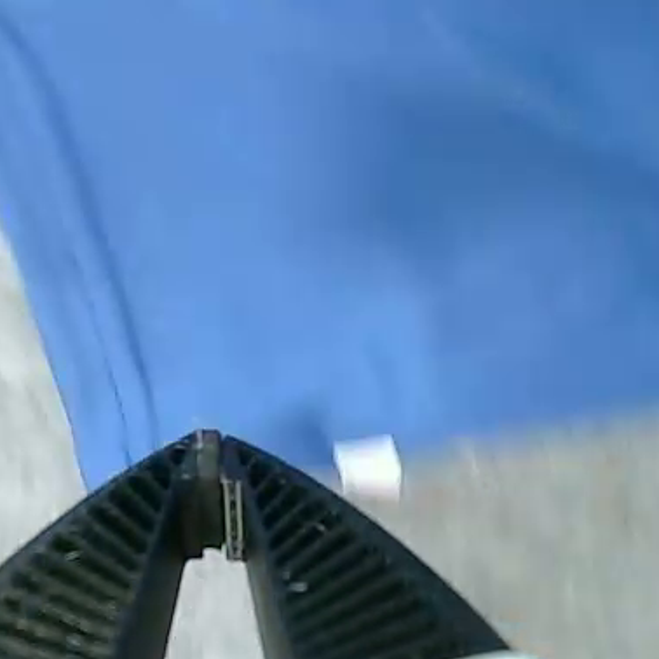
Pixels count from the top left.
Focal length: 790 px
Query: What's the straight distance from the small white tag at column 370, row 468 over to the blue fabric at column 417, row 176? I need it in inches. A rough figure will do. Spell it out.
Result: Three inches
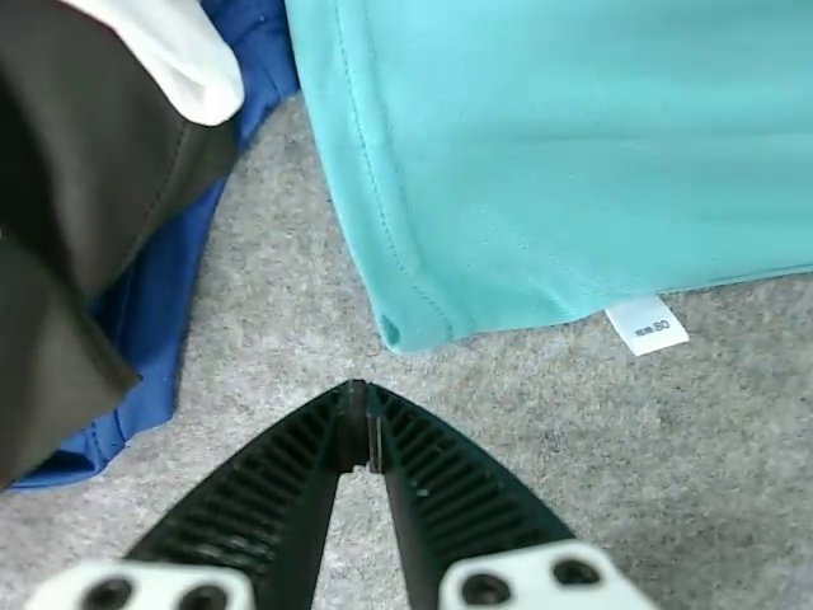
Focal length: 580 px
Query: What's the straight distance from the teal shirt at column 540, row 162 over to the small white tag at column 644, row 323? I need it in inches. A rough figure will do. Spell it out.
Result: Two inches
